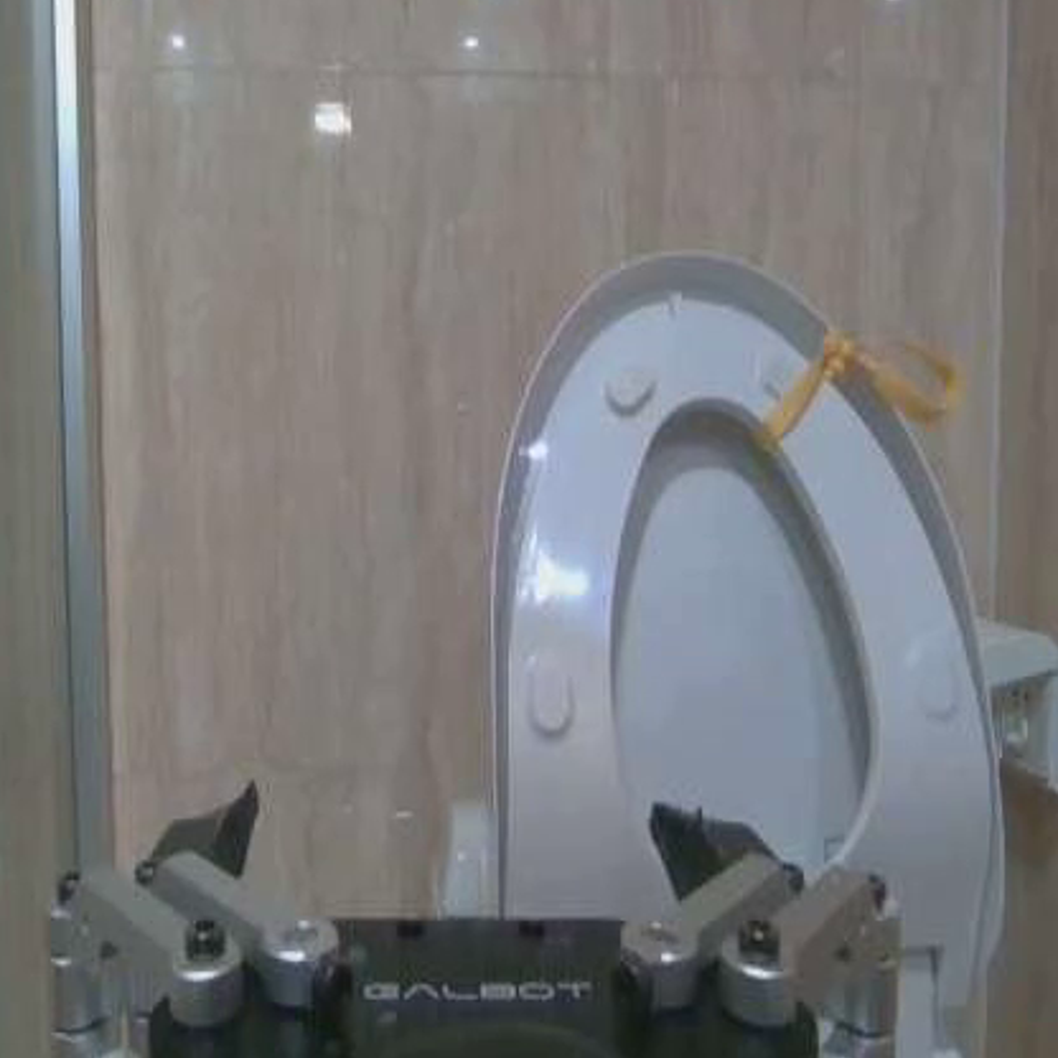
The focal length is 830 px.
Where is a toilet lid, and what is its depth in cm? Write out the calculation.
Position in the image: (736, 637)
Endpoints: (494, 630), (972, 630)
Size in pixels = 972 - 494 = 478 px
Physical size ~ 36.8 cm
Depth = focal length * physical size / size in pixels = 830 * 36.8 / 478 = 63.9 cm
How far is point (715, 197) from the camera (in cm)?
96.1
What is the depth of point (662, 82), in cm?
95.2
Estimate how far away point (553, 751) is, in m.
0.61
